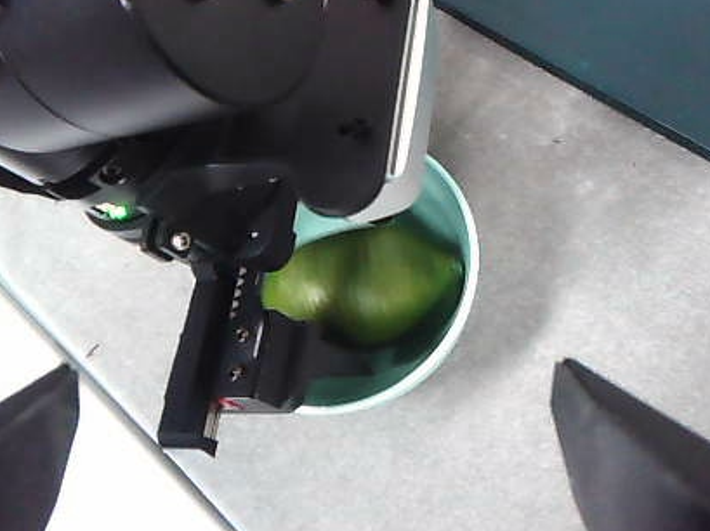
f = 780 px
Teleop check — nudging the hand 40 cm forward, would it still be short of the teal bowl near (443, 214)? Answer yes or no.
no
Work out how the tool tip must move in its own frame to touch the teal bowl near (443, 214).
52 mm right, 50 mm down, 194 mm forward
